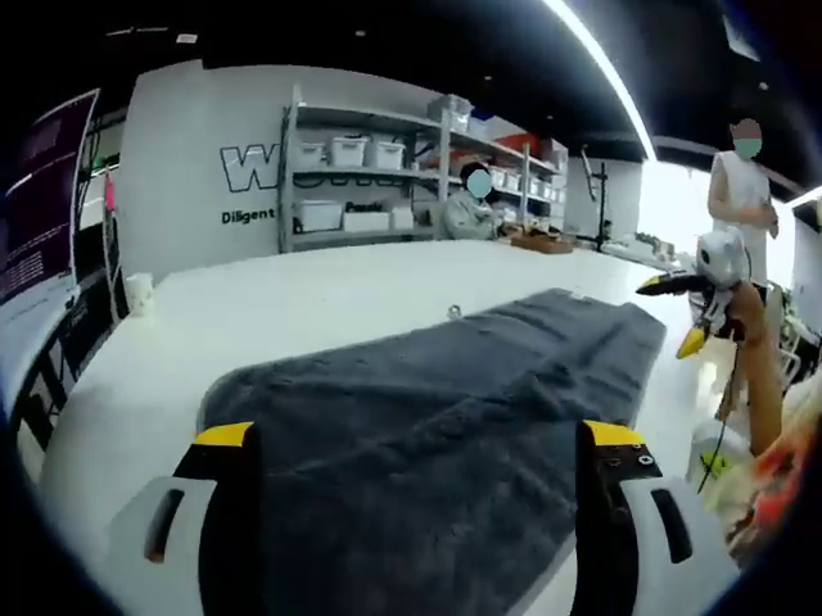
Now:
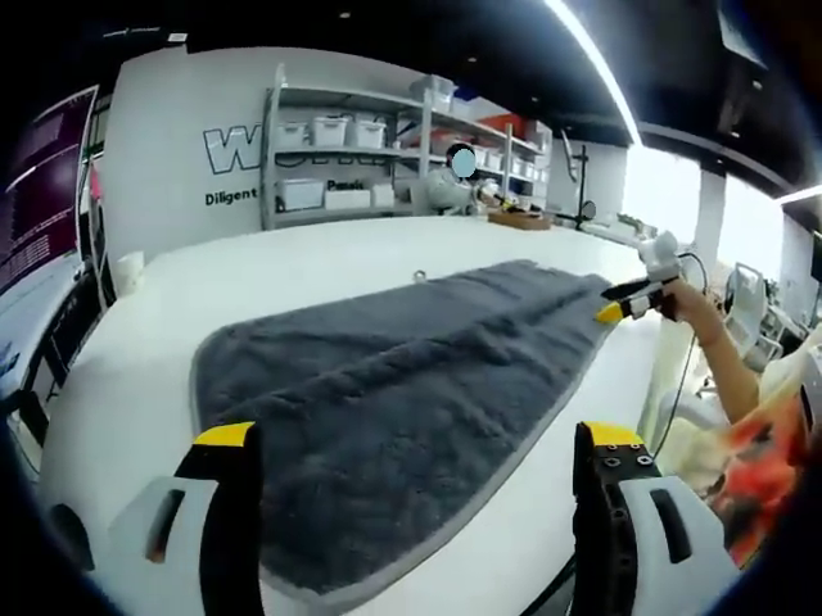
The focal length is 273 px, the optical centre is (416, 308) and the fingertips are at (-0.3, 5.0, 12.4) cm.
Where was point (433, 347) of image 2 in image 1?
[487, 407]
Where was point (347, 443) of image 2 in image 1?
[395, 533]
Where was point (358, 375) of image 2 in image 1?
[404, 448]
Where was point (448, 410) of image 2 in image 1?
[506, 481]
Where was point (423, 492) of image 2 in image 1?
[484, 580]
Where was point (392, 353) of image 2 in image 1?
[442, 418]
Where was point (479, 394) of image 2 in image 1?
[537, 459]
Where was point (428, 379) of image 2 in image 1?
[482, 445]
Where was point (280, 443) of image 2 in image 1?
[314, 532]
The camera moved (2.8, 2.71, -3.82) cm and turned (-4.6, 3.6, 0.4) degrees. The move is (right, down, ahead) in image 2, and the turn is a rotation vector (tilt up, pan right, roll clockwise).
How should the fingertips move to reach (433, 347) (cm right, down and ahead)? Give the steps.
Same point in image 1: (487, 407)
Lens distortion: too large to triangulate
Depth ≈ 27.0 cm
Right of the camera = (x − centre x) × depth ÷ focal length = (433 − 416) × 27.0 ÷ 273 = 1.7 cm
Down from the camera = (y − centre y) × depth ÷ focal length = (347 − 308) × 27.0 ÷ 273 = 3.9 cm
Offset = (right, down, depth) − fingertips = (1.7, 3.9, 27.0) − (-0.3, 5.0, 12.4) = (2.0, -1.1, 14.6) cm
Between the fingers? no
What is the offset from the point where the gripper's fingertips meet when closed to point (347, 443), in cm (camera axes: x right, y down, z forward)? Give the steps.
Same point in image 1: (395, 533)
Lens distortion: too large to triangulate
Depth ≈ 16.5 cm
Right of the camera ≈ -4.7 cm
Down from the camera ≈ 9.2 cm
Offset = (right, down, depth) − fingertips = (-4.7, 9.2, 16.5) − (-0.3, 5.0, 12.4) = (-4.4, 4.2, 4.1) cm
Between the fingers? no
